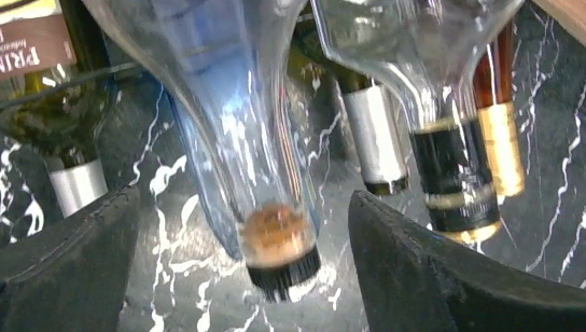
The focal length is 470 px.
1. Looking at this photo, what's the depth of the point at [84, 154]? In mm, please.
254 millimeters
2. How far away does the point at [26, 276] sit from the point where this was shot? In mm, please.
77 millimeters
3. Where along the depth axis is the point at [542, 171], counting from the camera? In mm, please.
398 millimeters
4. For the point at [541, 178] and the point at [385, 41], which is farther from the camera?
the point at [541, 178]
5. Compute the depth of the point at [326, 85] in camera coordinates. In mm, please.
344 millimeters
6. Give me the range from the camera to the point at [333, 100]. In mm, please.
347 millimeters
